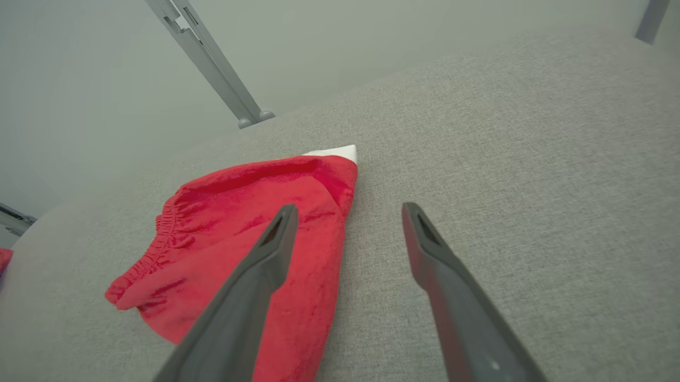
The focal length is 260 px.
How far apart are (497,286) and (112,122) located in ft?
2.999

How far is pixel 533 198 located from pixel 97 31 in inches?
31.66

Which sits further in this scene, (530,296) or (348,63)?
(348,63)

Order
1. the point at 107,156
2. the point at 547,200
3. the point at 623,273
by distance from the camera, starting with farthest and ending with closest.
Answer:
the point at 107,156, the point at 547,200, the point at 623,273

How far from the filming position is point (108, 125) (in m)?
0.693

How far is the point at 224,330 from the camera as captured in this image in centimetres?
6.0

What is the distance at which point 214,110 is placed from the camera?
68.4 cm

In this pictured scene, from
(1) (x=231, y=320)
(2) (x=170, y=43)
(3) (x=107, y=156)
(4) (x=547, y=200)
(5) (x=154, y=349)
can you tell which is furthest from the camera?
(3) (x=107, y=156)

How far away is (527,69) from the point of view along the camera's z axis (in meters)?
0.271

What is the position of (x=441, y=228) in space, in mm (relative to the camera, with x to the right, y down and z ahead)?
(75, 28, 192)

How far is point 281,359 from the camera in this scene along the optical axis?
0.145 meters

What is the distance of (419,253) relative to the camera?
8.5 centimetres

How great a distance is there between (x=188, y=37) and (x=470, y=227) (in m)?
0.656

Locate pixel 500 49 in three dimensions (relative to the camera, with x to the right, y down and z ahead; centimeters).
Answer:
(19.7, -17.2, 31.4)

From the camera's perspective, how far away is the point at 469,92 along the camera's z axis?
276mm

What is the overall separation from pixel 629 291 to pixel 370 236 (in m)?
0.154

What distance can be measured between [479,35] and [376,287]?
632 mm

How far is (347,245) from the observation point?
0.682ft

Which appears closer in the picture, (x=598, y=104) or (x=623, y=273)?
(x=623, y=273)

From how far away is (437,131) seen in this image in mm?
252

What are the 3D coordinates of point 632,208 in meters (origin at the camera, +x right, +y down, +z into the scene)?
(0.189, 0.012, 0.161)

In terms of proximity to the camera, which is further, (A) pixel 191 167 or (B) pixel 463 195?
(A) pixel 191 167

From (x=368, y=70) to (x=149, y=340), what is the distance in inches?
24.58
